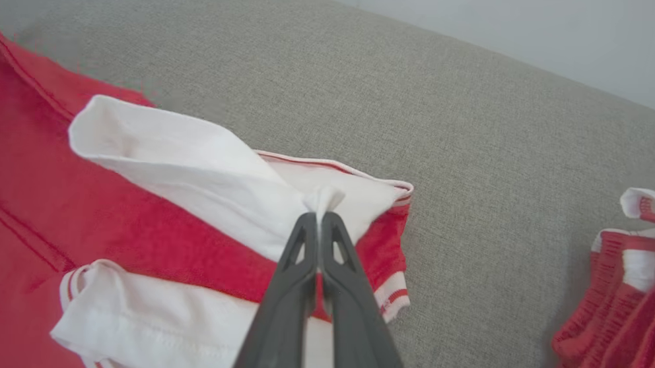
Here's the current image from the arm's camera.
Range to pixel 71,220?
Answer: Pixel 71,220 is at a depth of 17.8 cm.
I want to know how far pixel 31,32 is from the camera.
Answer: Pixel 31,32 appears at a camera distance of 27.4 cm.
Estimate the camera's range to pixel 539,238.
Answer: Seen from the camera, pixel 539,238 lies at a depth of 19.7 cm.
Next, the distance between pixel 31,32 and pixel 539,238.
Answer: Pixel 539,238 lies at a distance from pixel 31,32 of about 43.2 cm.
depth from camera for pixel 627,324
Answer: In this image, the depth of pixel 627,324 is roughly 12.8 cm.
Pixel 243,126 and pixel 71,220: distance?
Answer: The distance separating pixel 243,126 and pixel 71,220 is roughly 11.5 cm.
